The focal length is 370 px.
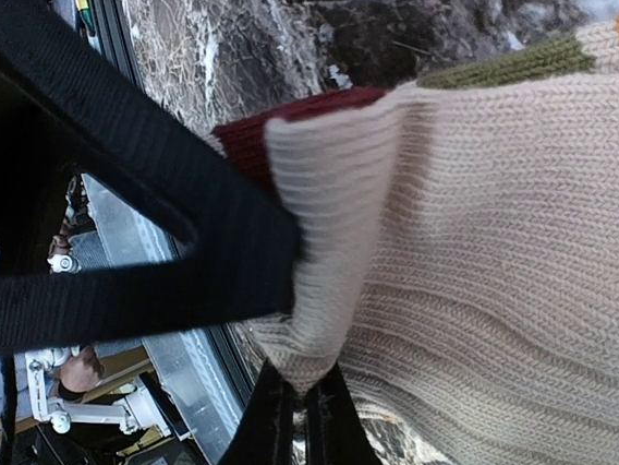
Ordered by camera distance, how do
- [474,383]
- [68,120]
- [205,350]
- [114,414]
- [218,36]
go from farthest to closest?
1. [114,414]
2. [205,350]
3. [218,36]
4. [474,383]
5. [68,120]

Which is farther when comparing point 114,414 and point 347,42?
point 114,414

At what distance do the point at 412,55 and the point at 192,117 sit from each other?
0.362 ft

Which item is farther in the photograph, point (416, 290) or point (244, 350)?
point (244, 350)

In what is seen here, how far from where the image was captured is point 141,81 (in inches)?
7.34

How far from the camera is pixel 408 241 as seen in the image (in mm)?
67

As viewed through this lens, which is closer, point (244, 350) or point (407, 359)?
point (407, 359)

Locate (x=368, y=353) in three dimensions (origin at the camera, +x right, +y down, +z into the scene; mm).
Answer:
(14, 28, 82)

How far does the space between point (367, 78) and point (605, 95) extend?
0.049 m

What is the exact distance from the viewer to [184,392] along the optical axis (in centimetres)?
43.7

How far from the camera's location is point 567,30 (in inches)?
1.65

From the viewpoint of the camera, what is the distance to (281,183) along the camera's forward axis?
61 mm

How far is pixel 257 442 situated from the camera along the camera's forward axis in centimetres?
4.7

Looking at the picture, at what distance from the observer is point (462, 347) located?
0.065 m

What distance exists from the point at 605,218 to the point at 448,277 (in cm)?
3.0

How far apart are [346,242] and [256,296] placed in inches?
0.76

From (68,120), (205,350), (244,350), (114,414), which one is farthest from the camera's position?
(114,414)

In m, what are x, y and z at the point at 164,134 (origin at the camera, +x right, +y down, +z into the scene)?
(-0.020, -0.013, 0.047)

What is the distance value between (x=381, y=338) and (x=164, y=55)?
153 mm

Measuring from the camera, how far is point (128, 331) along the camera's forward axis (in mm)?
45

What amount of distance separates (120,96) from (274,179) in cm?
2.8

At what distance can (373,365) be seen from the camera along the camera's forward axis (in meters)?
0.082

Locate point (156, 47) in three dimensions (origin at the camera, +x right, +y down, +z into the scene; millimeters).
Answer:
(-74, -90, 156)
